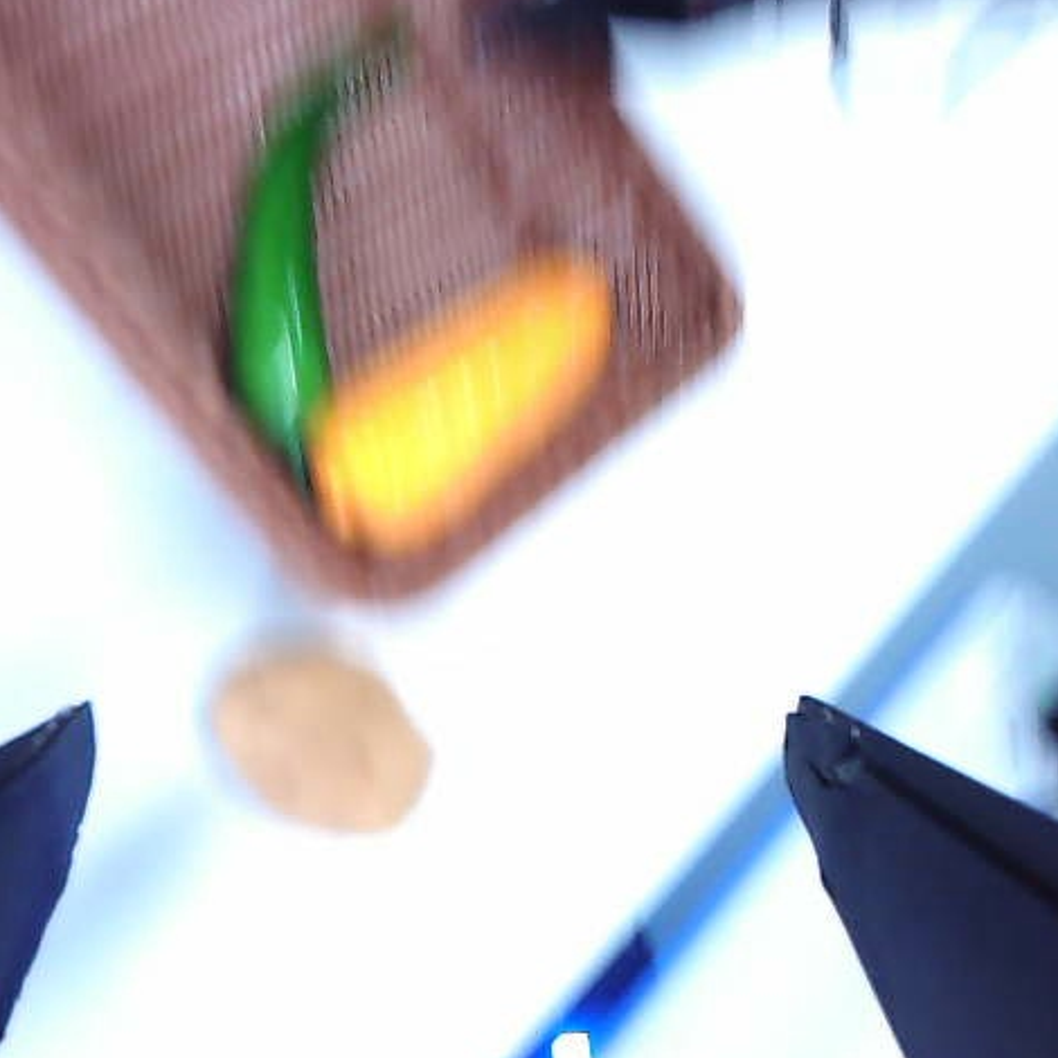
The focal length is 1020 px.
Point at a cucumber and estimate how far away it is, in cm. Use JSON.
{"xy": [284, 280], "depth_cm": 36.3}
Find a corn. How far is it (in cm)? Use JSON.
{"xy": [464, 404], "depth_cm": 36.3}
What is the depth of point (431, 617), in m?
0.44
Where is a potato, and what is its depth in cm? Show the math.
Pixel: (323, 743)
Edge pixels: (242, 660), (401, 819)
Apparent span = sqrt((401 - 242)^2 + (819 - 660)^2) = 225 px
Real span ≈ 8.6 cm
Distance = focal length * real span / apparent span = 1020 * 8.6 / 225 = 39.0 cm
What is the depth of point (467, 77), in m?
0.43
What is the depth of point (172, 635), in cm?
39.8
